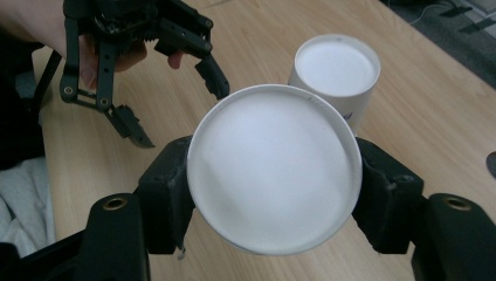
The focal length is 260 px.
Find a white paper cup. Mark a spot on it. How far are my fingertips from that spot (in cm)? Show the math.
Where the fingertips would meet: at (267, 155), depth: about 11.2 cm
White paper cup: at (274, 160), depth: about 8.2 cm
Forward = object depth - fingertip depth = 8.2 - 11.2 = -3.0 cm
Right of the fingertips: about 0.0 cm
Down from the fingertips: about 0.0 cm
Total distance = sqrt(forward^2 + right^2 + down^2) = sqrt((-3.0)^2 + 0.0^2 + 0.0^2) = 3.0 cm
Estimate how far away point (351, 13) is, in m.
0.45
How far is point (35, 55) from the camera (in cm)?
45.0
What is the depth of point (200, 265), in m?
0.28
